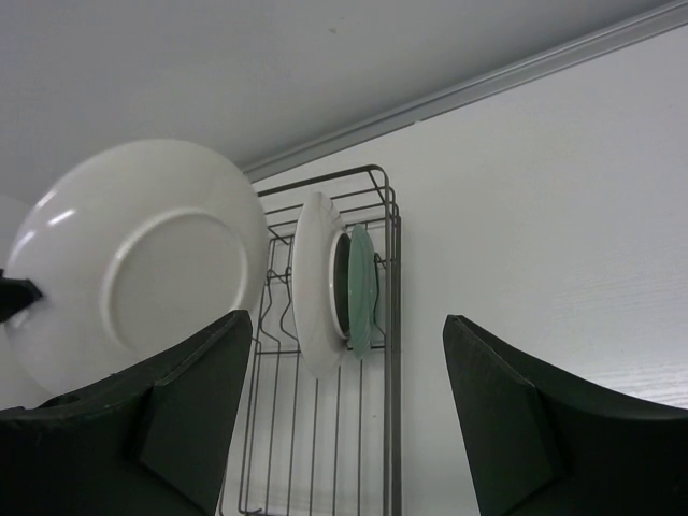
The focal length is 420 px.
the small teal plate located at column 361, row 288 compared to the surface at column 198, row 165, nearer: the surface at column 198, row 165
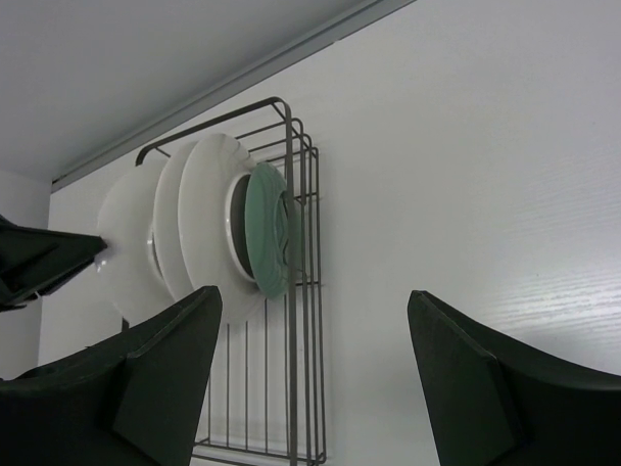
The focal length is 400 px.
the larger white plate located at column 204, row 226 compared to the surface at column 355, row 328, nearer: the larger white plate located at column 204, row 226
